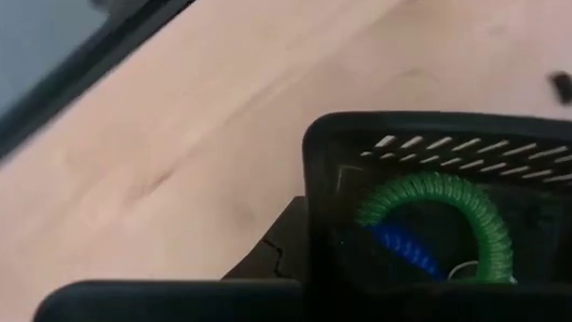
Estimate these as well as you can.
Along the viewing axis, the spot at (365, 36) lies beyond the spot at (477, 215) by 2.3 cm.
Straight-line distance, the spot at (567, 230) to the spot at (385, 227): 6.4 cm.
The spot at (567, 230) is farther from the camera than the spot at (297, 240) by 4.6 cm.
The z-distance from the camera to the spot at (504, 51) is 12.9 cm.
